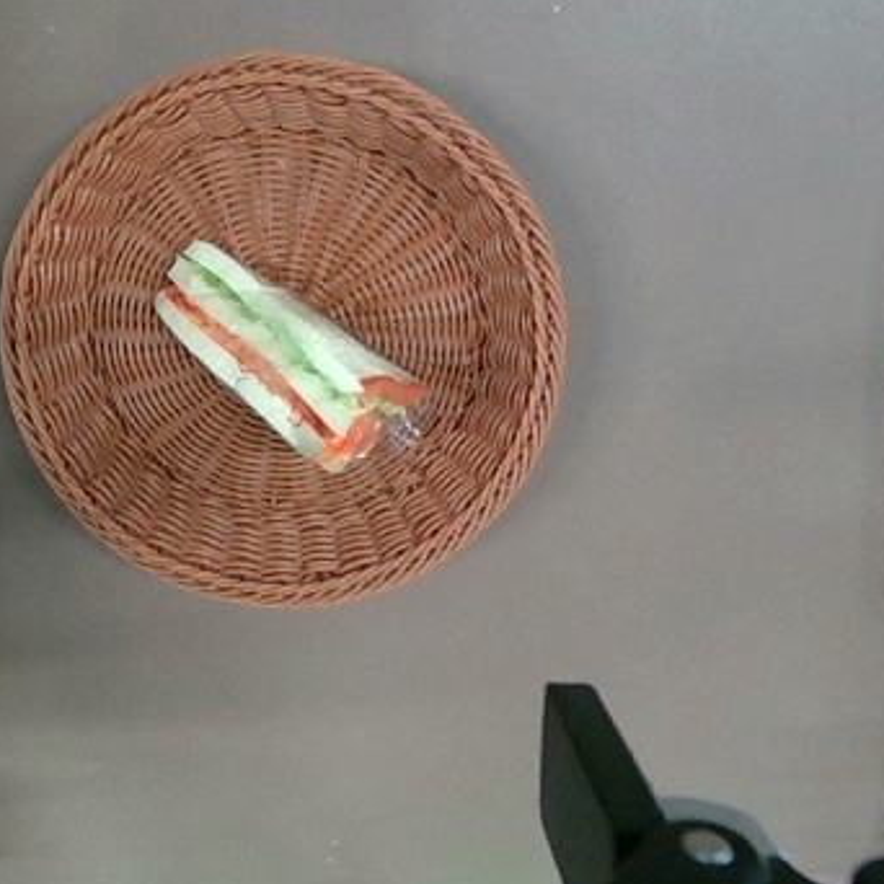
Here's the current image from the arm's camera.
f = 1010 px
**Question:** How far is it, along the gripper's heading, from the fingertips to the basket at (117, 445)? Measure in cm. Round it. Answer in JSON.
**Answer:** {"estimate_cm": 41}

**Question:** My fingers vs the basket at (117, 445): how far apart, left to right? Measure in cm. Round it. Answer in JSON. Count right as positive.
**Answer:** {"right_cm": -11}

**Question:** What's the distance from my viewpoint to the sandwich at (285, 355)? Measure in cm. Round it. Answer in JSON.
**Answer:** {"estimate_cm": 48}

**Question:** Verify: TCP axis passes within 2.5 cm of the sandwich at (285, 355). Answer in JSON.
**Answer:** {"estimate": true}

